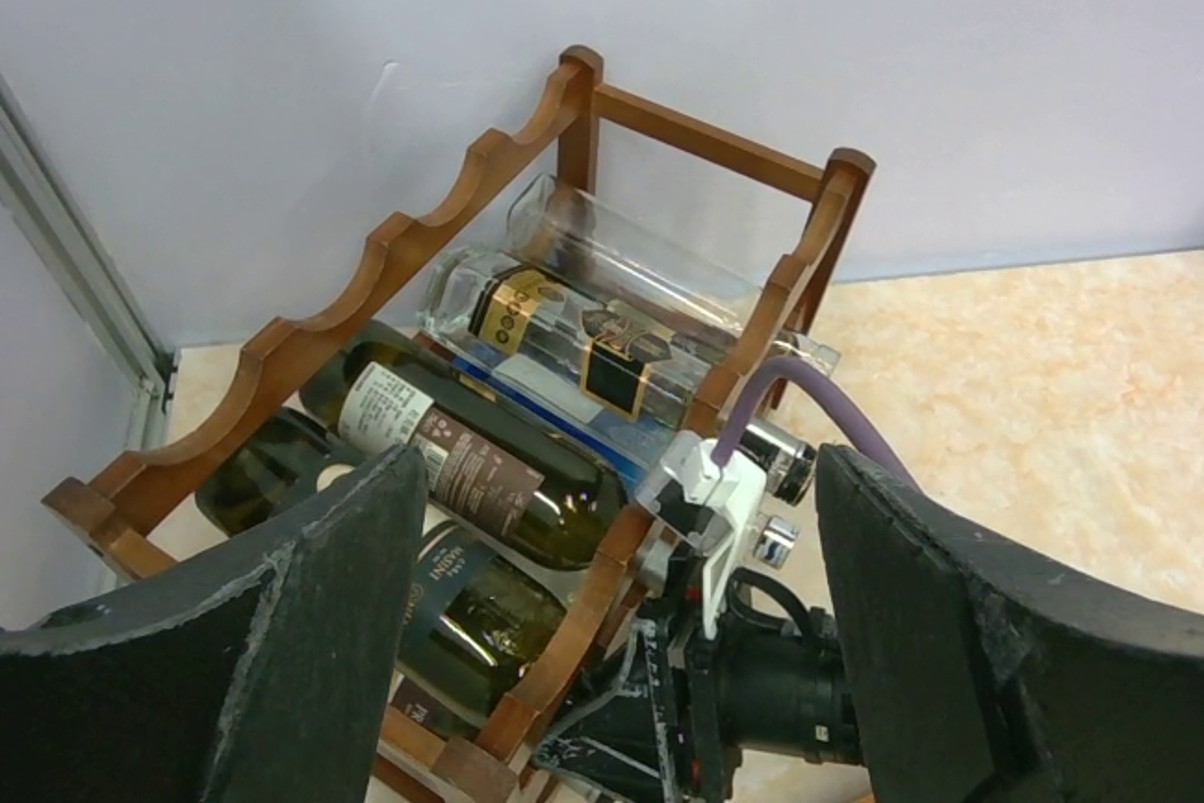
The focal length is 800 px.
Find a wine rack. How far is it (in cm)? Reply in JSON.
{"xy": [110, 507], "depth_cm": 33.5}
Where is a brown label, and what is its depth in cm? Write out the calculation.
Location: (486, 483)
Edges: (414, 439), (523, 509)
Apparent size = √((523 − 414)² + (509 − 439)²) = 130 px
Actual size ≈ 7.4 cm
Depth = focal length × actual size ÷ apparent size = 800 × 7.4 ÷ 130 = 45.5 cm
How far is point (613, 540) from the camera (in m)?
0.363
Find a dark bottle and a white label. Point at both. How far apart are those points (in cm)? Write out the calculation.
Dark bottle: pixel (290, 446), depth ≈ 43.5 cm
White label: pixel (383, 408), depth ≈ 45.8 cm
Gap across the image ≈ 4.8 cm
Depth gap = 45.8 − 43.5 = 2.3 cm
Distance = √(gap across the image² + depth gap²) = √(4.8² + 2.3²) = 5.3 cm
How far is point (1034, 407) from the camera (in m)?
0.744
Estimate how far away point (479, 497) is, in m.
0.451
